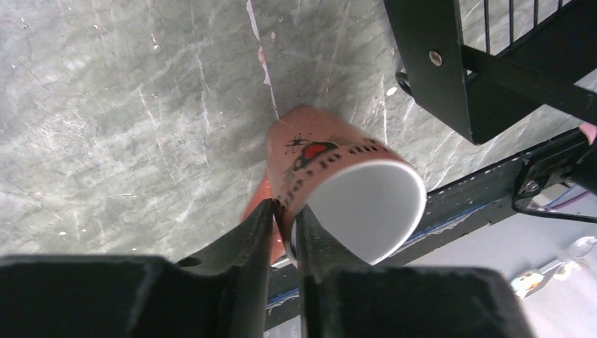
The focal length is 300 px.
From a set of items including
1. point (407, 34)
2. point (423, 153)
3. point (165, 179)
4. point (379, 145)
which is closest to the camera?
point (379, 145)

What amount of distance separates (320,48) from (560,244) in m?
0.723

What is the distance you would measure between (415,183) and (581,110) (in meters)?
0.058

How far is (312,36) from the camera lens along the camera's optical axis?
0.169 meters

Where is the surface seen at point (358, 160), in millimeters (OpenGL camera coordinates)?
(24, 4, -120)

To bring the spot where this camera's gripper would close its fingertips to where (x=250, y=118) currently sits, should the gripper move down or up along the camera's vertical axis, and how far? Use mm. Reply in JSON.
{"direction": "up", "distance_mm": 50}

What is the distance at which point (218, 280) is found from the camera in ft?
0.140

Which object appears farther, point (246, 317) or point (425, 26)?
point (425, 26)

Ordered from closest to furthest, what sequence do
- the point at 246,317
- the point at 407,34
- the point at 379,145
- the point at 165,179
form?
the point at 246,317
the point at 379,145
the point at 407,34
the point at 165,179

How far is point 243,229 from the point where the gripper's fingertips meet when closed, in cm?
5.0

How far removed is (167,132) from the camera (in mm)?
173

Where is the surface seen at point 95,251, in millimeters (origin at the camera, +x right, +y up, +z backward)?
(-137, -55, -204)

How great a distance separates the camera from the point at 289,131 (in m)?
0.168

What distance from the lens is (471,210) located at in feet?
1.209

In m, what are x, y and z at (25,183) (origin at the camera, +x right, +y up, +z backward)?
(-0.146, -0.007, -0.161)

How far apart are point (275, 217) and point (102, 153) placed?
10.8cm

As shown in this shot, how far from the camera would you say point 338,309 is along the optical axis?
0.031 m

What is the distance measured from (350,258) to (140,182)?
6.10 inches

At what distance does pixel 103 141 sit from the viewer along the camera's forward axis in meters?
0.162

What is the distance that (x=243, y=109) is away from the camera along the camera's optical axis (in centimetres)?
18.2

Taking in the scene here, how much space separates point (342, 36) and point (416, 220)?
111 millimetres

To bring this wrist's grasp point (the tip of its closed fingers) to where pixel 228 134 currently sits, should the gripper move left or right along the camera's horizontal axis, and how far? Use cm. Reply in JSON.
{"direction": "left", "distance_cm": 3.7}

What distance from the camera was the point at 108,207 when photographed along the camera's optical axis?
188 mm

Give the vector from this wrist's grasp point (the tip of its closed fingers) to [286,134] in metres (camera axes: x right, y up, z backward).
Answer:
(0.000, 0.038, -0.018)

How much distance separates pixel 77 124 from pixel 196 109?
59 mm

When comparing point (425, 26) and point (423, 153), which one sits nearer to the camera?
point (425, 26)
